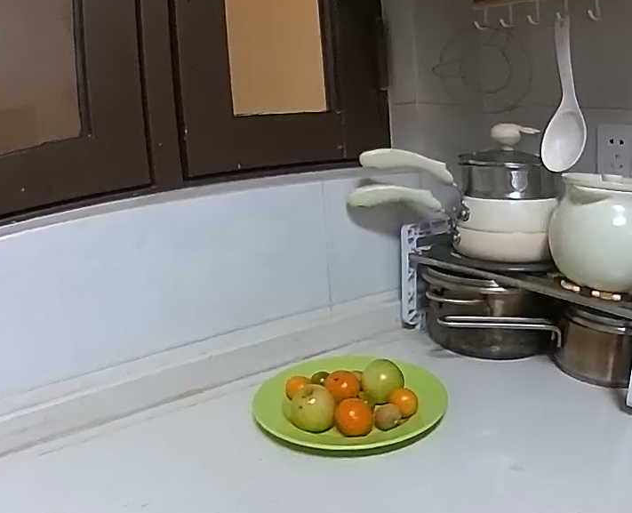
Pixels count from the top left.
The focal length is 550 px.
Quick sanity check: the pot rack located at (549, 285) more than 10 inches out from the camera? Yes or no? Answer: Yes
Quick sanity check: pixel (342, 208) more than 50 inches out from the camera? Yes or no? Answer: No
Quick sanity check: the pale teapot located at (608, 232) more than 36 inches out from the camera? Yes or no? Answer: No
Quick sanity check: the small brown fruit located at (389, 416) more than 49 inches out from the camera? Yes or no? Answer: No
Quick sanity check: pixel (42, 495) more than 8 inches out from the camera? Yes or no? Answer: Yes
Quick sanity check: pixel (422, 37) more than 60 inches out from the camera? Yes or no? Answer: No
